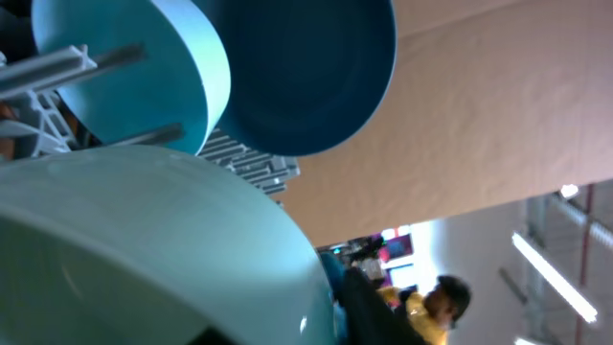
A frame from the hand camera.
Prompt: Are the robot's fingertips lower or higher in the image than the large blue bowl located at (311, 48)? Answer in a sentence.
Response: In the image, the robot's fingertips appear lower than the large blue bowl located at (311, 48).

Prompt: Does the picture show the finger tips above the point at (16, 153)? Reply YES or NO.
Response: NO.

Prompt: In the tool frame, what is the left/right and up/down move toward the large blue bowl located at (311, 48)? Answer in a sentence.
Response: To line the gripper up with the large blue bowl located at (311, 48) in its own frame, it should move 0.1 inches right and 1.9 inches up.

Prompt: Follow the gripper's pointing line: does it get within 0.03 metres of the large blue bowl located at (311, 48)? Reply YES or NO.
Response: NO

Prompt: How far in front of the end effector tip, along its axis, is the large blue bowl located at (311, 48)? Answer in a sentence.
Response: The axial distance from the jaws to the large blue bowl located at (311, 48) is 9.8 inches.

